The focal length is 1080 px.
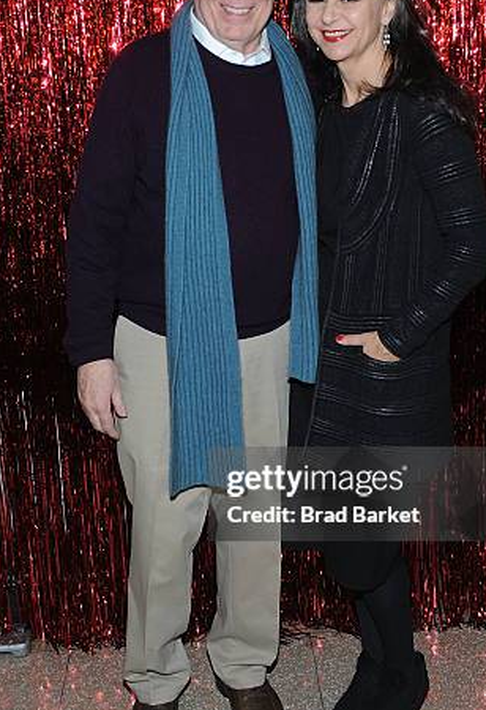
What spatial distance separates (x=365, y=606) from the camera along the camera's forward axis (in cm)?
196

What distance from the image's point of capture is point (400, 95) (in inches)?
65.6

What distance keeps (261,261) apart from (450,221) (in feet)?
1.07

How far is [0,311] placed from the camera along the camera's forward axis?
2178 mm

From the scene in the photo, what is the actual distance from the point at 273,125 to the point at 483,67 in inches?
21.5

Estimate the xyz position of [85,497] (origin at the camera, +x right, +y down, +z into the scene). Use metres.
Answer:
(-0.33, 0.30, 2.30)

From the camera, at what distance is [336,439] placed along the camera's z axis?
1.82 meters

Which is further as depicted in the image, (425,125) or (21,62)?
(21,62)

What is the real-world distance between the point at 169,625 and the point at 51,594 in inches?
19.0

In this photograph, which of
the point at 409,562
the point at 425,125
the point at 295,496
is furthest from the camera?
the point at 409,562

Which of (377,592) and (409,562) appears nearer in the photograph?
(377,592)

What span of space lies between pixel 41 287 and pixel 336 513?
0.75 meters

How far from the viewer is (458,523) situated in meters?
2.35

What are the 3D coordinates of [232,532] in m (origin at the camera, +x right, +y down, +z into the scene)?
(-0.02, 0.33, 2.01)

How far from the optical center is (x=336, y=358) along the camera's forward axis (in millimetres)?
1785

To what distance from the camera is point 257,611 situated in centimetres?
207

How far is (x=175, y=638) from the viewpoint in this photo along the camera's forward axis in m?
2.03

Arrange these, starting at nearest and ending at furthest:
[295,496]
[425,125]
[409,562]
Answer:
[425,125]
[295,496]
[409,562]

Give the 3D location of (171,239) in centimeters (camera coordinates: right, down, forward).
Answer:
(-12, -19, 173)

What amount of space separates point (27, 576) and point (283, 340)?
2.84 ft

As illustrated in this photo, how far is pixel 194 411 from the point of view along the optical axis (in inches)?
71.5

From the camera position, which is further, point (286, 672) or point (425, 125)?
point (286, 672)

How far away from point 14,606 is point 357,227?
122cm
